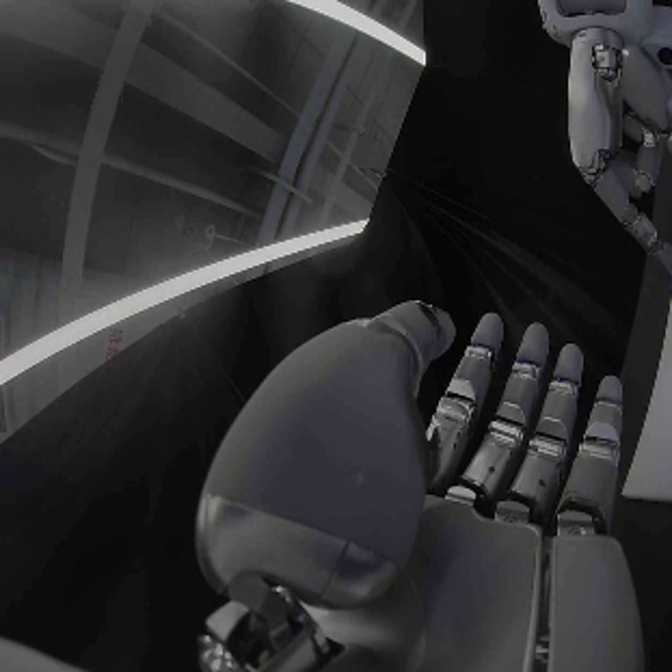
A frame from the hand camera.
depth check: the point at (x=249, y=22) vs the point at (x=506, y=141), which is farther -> point at (x=249, y=22)
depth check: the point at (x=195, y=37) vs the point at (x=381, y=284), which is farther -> point at (x=195, y=37)
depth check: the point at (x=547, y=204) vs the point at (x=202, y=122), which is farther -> point at (x=202, y=122)
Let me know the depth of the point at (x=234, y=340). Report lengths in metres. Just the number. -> 0.94
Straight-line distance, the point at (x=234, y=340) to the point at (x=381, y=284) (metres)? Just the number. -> 0.62
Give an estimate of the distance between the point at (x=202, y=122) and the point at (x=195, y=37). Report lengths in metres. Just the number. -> 0.50
